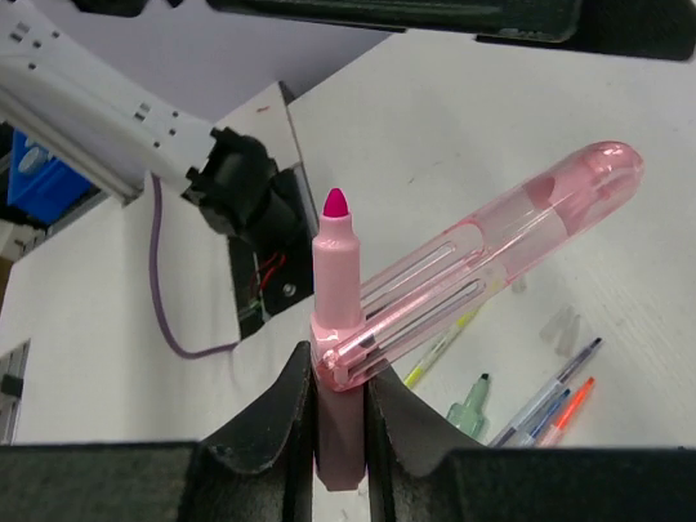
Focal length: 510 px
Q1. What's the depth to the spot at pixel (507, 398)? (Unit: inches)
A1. 15.3

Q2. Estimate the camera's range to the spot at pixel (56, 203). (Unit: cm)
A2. 101.5

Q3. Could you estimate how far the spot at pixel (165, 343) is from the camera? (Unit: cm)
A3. 61.0

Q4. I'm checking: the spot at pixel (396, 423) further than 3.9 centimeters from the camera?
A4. Yep

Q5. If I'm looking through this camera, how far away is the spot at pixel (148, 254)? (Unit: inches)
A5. 28.2

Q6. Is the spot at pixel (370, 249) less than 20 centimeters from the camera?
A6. Nope

